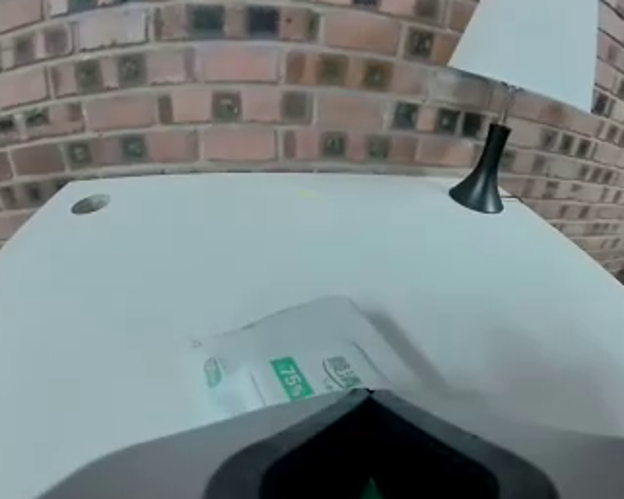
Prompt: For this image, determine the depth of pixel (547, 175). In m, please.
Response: 0.549 m

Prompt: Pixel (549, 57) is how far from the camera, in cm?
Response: 24.1 cm

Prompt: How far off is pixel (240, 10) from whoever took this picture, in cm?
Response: 34.0 cm

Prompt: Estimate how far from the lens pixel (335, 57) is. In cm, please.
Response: 39.0 cm

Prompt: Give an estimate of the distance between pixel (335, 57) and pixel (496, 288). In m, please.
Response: 0.386 m

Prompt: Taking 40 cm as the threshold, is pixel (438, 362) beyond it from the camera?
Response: no

